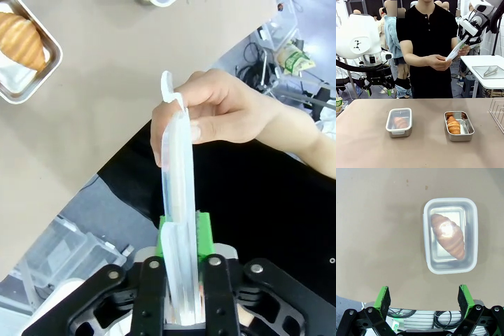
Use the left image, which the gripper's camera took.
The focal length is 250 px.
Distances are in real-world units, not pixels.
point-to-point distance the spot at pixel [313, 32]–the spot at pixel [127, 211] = 2.44 meters.
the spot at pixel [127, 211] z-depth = 1.91 meters.
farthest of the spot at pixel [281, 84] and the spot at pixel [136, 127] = The spot at pixel [281, 84].
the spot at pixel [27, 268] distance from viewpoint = 0.97 meters.
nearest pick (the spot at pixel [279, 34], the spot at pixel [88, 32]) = The spot at pixel [88, 32].
